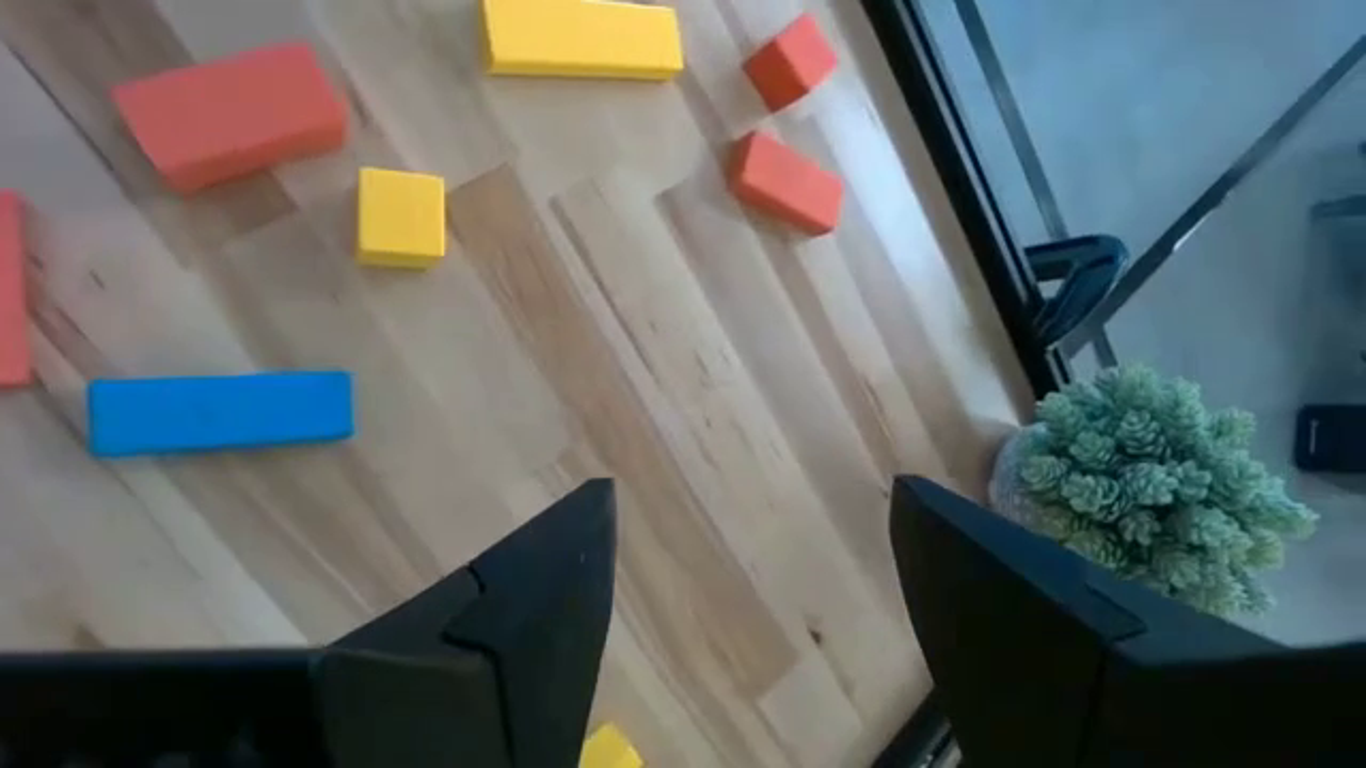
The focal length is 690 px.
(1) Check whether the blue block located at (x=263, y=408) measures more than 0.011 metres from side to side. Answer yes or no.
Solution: Yes
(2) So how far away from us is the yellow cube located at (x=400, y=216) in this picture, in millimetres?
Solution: Its depth is about 251 millimetres.
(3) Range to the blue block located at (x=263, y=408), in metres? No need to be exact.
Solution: About 0.24 metres.
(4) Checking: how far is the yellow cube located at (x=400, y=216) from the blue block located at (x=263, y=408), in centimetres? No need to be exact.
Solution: Around 8 centimetres, point to point.
